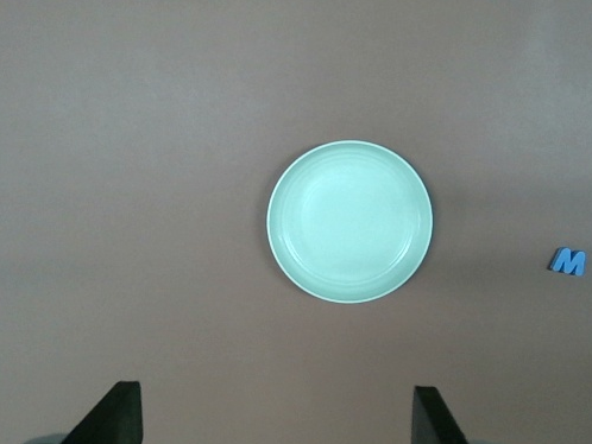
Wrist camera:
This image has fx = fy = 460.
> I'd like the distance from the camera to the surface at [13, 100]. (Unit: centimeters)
57.8
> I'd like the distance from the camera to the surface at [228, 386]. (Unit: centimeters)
62.3
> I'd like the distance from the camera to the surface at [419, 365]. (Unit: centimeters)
60.5
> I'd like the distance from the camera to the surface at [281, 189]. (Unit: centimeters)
56.1
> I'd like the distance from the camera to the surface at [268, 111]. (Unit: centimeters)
56.5
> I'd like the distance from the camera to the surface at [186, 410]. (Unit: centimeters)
63.2
